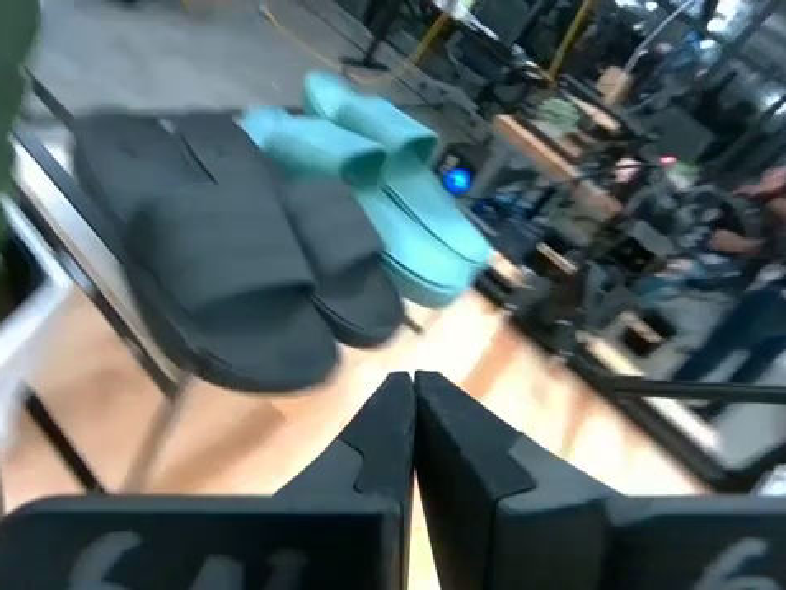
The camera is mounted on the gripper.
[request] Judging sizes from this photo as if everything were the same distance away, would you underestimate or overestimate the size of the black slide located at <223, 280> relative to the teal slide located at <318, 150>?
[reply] Overestimate.
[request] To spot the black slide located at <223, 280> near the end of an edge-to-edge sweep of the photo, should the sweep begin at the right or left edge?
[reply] Right.
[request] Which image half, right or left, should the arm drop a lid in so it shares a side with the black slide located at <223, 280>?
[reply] Left.
